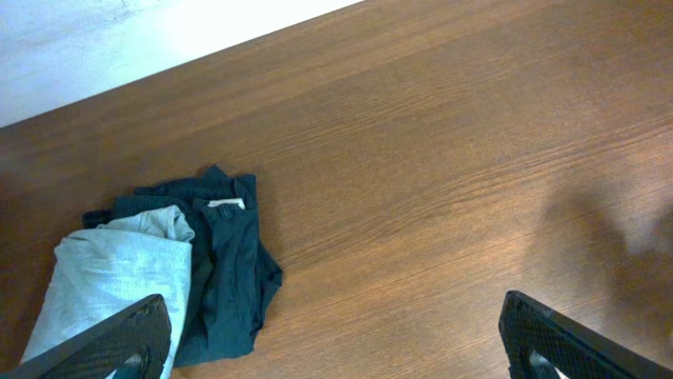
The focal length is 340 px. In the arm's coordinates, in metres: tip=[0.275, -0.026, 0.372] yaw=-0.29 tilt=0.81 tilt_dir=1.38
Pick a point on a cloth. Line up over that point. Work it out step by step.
Cloth: at (122, 259)
Going straight down, the gripper lands at: (365, 313)
Error right in the picture: about -0.289 m
Error up in the picture: about 0.056 m
Picture right, in the arm's axes = (cos(yaw), sin(yaw)) = (cos(-0.29), sin(-0.29)) = (0.958, -0.286)
Picture up, in the arm's axes = (-sin(yaw), cos(yaw)) = (0.286, 0.958)
Move = error right * picture right + error up * picture up = -0.289 * (0.958, -0.286) + 0.056 * (0.286, 0.958) = (-0.261, 0.136) m
Target = tip + move = (0.275, -0.026) + (-0.261, 0.136) = (0.014, 0.110) m
Distance to move = sqrt((-0.261)^2 + 0.136^2) = 0.294 m
Lined up before the move (within 0.02 m)? 0.294 >= 0.02, so no
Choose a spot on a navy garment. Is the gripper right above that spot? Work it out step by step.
Navy garment: at (237, 273)
Going straight down, the gripper lands at: (365, 313)
Error right in the picture: about -0.157 m
Error up in the picture: about 0.044 m
Picture right, in the arm's axes = (cos(yaw), sin(yaw)) = (cos(-0.29), sin(-0.29)) = (0.958, -0.286)
Picture up, in the arm's axes = (-sin(yaw), cos(yaw)) = (0.286, 0.958)
Move = error right * picture right + error up * picture up = -0.157 * (0.958, -0.286) + 0.044 * (0.286, 0.958) = (-0.138, 0.087) m
Target = tip + move = (0.275, -0.026) + (-0.138, 0.087) = (0.137, 0.061) m
Distance to move = sqrt((-0.138)^2 + 0.087^2) = 0.163 m
Lined up (within 0.02 m)? 0.163 >= 0.02, so no
